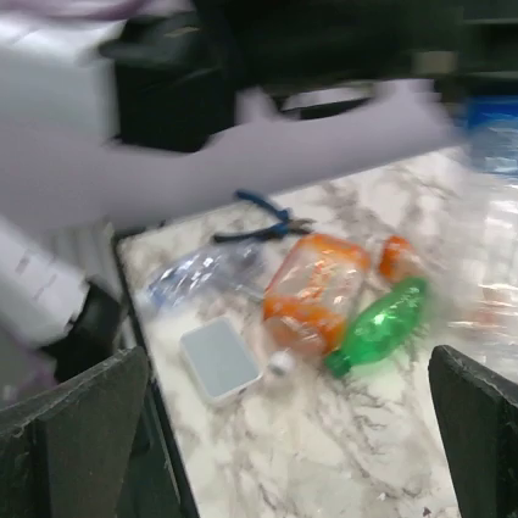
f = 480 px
<question>Taking error as where the robot ended minus where it should be, in image x increasing rightward: if it should be at the white cap at pixel (282, 362) but ended at the green bottle at pixel (388, 322), is the error negative or positive?</question>
<answer>positive</answer>
<question>If the green bottle at pixel (388, 322) got shoved away from the white cap at pixel (282, 362), would it move to the right from the camera's view?</question>
<answer>yes</answer>
